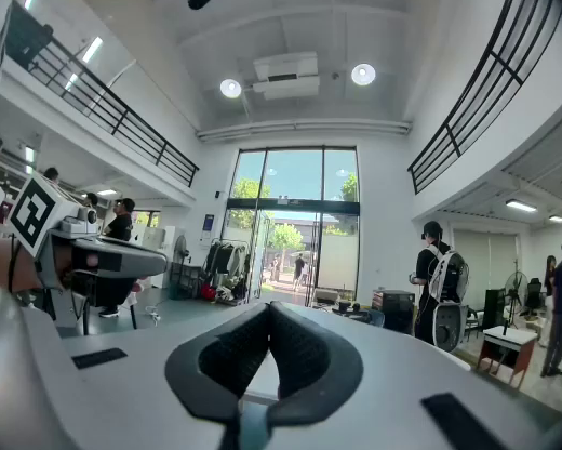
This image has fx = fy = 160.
Input: Camera distance of point (x=150, y=96)?
a) 0.84 m
b) 2.98 m
c) 1.58 m
d) 5.62 m
Output: b
Input: depth from camera for point (x=343, y=162)
a) 2.29 m
b) 4.78 m
c) 1.10 m
d) 0.53 m
Output: b
Input: Kindly provide the distance between point (x=343, y=162) and point (x=299, y=207).
a) 2.86 m
b) 2.00 m
Output: b
Input: What distance separates point (x=400, y=114) from the camera?
a) 6.57 m
b) 2.25 m
c) 3.85 m
d) 11.21 m
Output: c
Input: Estimate the true distance between point (x=288, y=275) and point (x=150, y=96).
a) 8.93 m
b) 6.37 m
c) 4.54 m
d) 3.24 m
Output: b
Input: What's the camera depth reading for point (x=284, y=177)?
a) 1.85 m
b) 1.12 m
c) 5.02 m
d) 3.05 m
Output: c
Input: Say the depth of point (x=288, y=275).
a) 2.87 m
b) 4.56 m
Output: b
